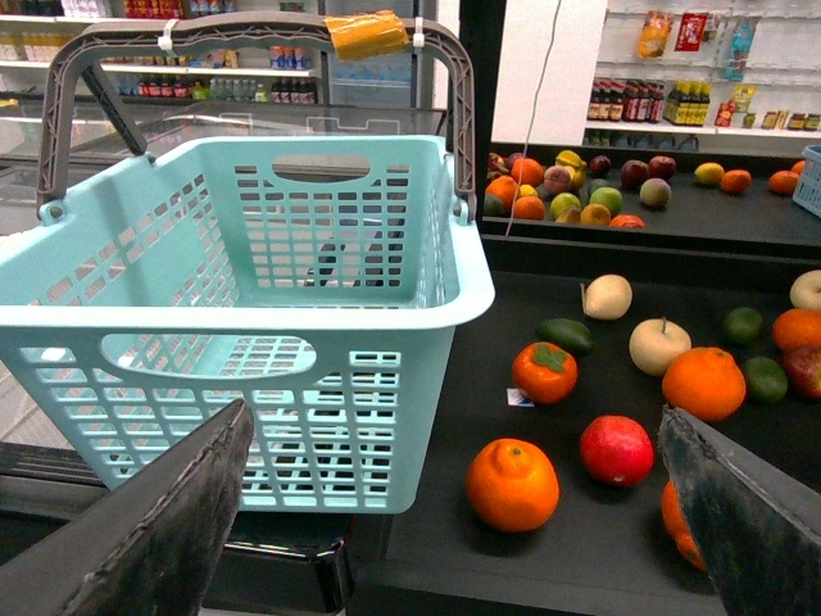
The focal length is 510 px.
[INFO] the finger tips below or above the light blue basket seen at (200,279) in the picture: below
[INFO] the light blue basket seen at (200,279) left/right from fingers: 20.4 cm to the left
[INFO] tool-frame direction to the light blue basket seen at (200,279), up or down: down
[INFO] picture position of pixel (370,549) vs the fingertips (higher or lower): lower
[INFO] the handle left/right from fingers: 10.1 cm to the left
